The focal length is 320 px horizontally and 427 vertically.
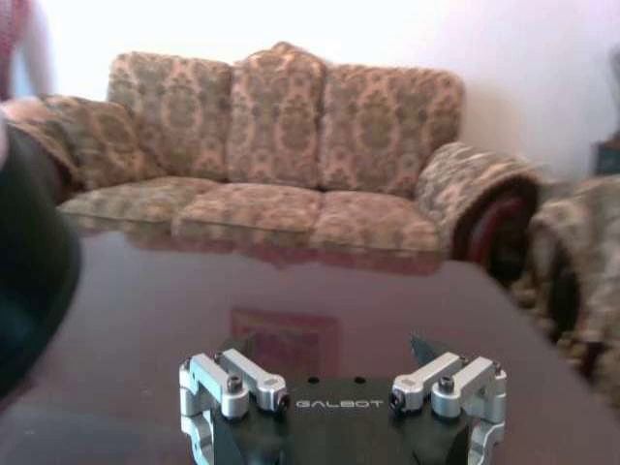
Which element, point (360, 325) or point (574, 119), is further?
point (574, 119)

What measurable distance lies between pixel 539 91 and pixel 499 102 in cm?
23.0

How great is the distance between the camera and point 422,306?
640 mm

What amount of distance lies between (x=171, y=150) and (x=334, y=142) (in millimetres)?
931

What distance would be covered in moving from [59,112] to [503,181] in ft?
6.172

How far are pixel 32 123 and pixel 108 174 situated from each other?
32.7 centimetres

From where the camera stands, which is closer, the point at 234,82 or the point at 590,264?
the point at 590,264

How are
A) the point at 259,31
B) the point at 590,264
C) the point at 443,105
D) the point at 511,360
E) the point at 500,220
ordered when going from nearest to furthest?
the point at 511,360 < the point at 590,264 < the point at 500,220 < the point at 443,105 < the point at 259,31

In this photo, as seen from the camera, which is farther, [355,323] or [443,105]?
[443,105]

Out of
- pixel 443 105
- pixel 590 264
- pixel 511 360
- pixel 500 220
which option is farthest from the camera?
pixel 443 105

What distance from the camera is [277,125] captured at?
1765 mm

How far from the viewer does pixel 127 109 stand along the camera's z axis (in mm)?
1797

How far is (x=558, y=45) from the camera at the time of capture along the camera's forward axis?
183.9 centimetres

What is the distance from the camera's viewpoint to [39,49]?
2119 mm

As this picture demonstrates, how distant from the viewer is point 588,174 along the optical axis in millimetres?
1933

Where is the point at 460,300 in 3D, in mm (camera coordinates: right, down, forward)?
(314, 100, 667)

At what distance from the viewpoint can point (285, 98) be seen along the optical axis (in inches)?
69.16

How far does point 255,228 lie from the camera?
1217 mm

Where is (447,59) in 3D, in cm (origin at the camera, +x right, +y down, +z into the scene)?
(82.0, -81.8, 191.4)

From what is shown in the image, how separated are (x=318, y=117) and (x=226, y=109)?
1.734ft

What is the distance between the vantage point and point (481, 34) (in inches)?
73.49

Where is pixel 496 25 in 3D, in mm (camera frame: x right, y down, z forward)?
(1088, -944, 1850)

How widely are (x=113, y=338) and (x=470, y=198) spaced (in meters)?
1.124
